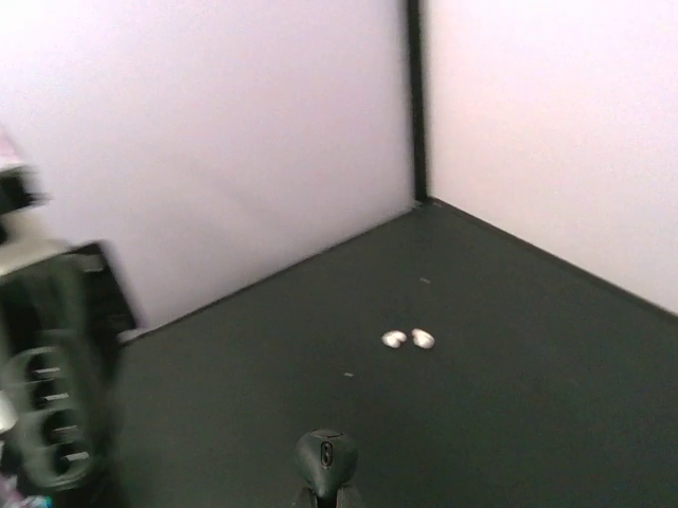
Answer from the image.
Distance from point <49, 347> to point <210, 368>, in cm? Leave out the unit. 47.5
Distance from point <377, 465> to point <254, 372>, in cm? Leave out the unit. 22.3
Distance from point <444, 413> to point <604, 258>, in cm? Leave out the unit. 36.0
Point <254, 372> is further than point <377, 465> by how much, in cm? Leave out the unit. 13.6
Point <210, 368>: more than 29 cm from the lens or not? Yes
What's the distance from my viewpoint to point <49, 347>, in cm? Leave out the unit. 21.2
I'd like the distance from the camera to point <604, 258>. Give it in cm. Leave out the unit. 70.6
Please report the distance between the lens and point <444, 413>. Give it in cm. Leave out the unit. 55.9
